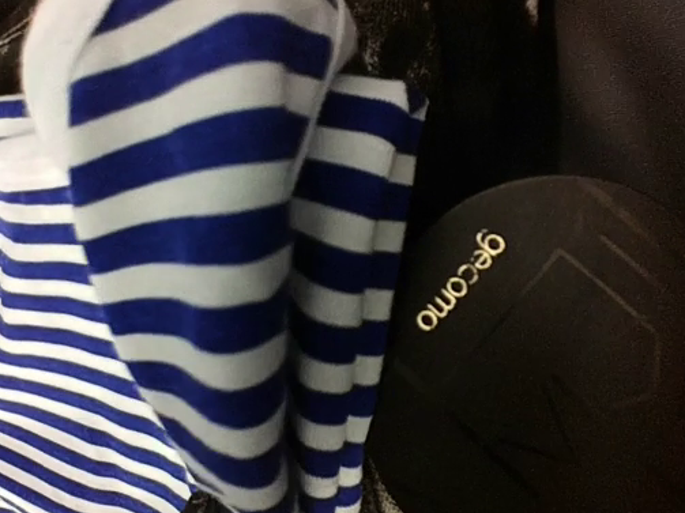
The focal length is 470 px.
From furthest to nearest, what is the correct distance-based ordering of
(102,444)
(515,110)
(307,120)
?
1. (102,444)
2. (515,110)
3. (307,120)

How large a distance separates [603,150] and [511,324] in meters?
0.04

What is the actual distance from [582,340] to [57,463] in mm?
137

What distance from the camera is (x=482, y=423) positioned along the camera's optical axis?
63 mm

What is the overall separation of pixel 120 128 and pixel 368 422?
2.31 inches

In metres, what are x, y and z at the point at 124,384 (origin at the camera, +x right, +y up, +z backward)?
(-0.051, -0.030, -0.099)

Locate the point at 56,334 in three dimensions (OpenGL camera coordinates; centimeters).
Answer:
(-7.2, -1.9, -10.1)

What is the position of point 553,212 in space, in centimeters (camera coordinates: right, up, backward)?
(3.2, 0.7, -6.6)

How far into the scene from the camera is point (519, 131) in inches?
3.27

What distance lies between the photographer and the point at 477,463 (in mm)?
62

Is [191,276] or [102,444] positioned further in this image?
[102,444]

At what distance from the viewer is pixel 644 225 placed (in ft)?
0.20

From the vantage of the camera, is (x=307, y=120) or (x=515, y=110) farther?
(x=515, y=110)

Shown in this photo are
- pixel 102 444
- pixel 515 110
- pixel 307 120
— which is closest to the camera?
pixel 307 120

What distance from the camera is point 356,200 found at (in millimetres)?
65

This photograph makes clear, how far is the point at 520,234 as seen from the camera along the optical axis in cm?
6.7

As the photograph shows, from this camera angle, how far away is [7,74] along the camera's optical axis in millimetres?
118

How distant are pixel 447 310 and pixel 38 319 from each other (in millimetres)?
99

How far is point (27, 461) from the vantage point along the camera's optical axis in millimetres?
112

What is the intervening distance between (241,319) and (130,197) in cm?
2.5

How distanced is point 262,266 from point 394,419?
0.03 metres

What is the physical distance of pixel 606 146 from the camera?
0.08 m

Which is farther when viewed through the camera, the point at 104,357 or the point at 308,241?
the point at 104,357
